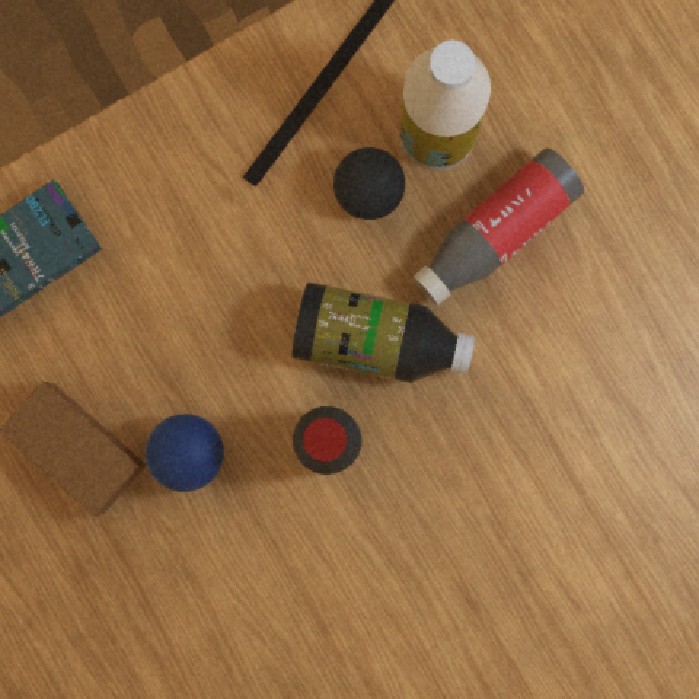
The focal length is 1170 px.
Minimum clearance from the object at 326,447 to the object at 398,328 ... 32 millimeters
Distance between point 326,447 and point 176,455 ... 127 millimeters
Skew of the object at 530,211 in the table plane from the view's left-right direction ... 41°
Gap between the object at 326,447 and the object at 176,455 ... 56 millimeters
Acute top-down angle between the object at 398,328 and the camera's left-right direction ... 12°
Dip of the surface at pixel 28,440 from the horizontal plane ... 0°
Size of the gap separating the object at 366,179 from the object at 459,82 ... 14 millimeters
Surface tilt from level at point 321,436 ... 0°
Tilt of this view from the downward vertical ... 5°
